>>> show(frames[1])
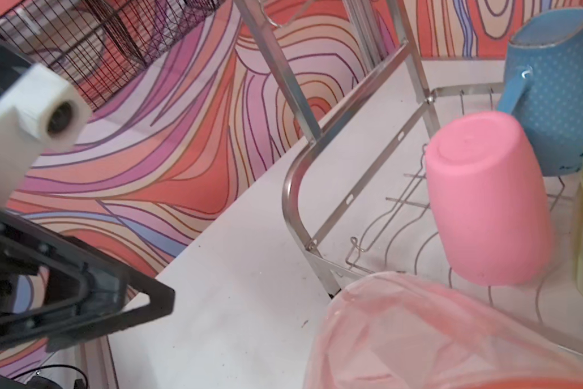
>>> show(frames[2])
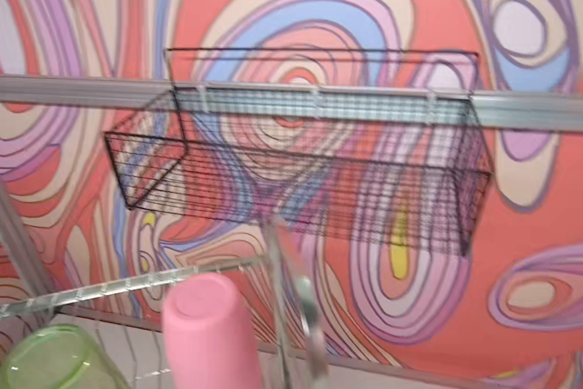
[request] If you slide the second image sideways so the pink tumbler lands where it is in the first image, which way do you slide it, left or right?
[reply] right
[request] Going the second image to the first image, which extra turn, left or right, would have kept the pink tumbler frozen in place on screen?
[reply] right
